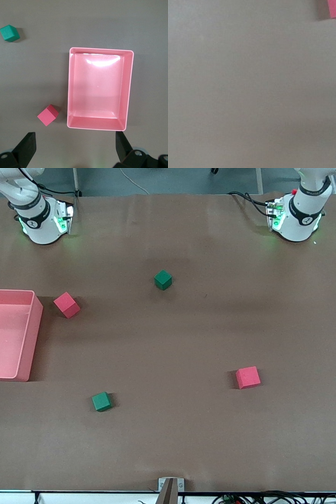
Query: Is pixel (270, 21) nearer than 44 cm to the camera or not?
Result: No.
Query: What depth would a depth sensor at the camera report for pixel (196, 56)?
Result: 63.2 cm.
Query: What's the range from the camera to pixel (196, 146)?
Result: 65.8 cm.
